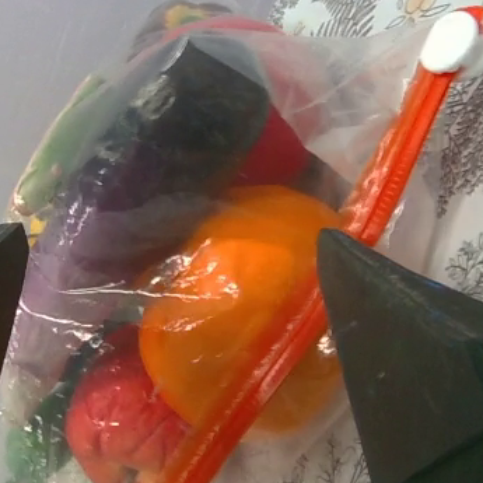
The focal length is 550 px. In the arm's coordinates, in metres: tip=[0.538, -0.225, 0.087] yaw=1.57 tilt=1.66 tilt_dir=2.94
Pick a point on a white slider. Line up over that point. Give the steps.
White slider: at (457, 46)
Spot straight below the gripper: (380, 301)
Gap right in the picture ≈ 0.072 m
Gap up in the picture ≈ 0.014 m
Picture right, in the arm's axes = (cos(yaw), sin(yaw)) = (cos(1.57), sin(1.57)) = (0.001, 1.000)
Picture up, in the arm's axes = (-sin(yaw), cos(yaw)) = (-1.000, 0.001)
Move = gap right × picture right + gap up × picture up = 0.072 × (0.001, 1.000) + 0.014 × (-1.000, 0.001) = (-0.014, 0.072) m
Target = tip + move = (0.538, -0.225) + (-0.014, 0.072) = (0.524, -0.153) m
Distance to move = √((-0.014)² + 0.072²) = 0.073 m
Lined up to begin with (within 0.02 m)? 0.073 ≥ 0.02, so no
